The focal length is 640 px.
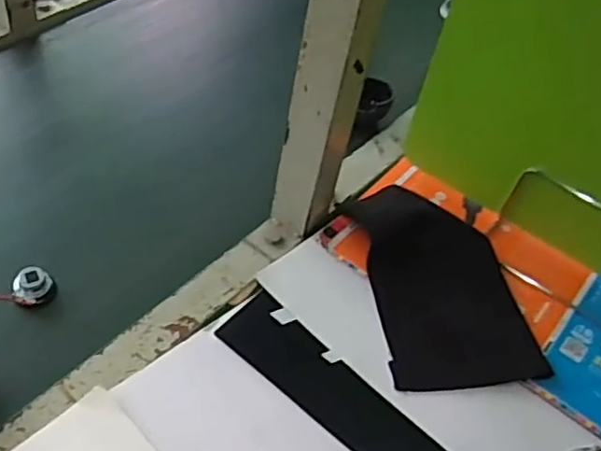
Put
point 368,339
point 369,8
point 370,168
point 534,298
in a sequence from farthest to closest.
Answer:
point 370,168 → point 534,298 → point 368,339 → point 369,8

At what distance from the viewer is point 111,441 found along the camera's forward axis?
437 mm

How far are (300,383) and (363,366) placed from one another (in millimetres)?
56

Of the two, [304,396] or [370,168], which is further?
[370,168]

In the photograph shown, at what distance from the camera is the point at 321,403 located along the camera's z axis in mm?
485

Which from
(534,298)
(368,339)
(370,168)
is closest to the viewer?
(368,339)

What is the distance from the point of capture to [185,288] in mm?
544

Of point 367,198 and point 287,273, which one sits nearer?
point 287,273

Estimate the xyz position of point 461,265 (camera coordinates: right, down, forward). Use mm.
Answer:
(141, 37, 601)

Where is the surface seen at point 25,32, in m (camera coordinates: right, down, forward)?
(-0.343, -0.240, 0.773)

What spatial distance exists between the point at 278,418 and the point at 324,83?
0.25 metres

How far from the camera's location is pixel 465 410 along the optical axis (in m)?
0.50

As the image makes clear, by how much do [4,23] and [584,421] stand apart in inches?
29.15

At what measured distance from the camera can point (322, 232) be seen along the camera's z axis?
60.0 cm

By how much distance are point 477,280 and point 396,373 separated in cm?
12.9

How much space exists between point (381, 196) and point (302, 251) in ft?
0.34

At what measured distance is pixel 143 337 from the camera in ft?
1.66

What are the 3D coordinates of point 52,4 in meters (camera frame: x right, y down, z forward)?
(-0.324, -0.288, 0.814)

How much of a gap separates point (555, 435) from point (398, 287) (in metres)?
0.16

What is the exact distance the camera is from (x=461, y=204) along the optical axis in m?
0.66

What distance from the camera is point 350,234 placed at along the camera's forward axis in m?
0.60

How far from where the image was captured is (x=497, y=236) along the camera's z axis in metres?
0.65
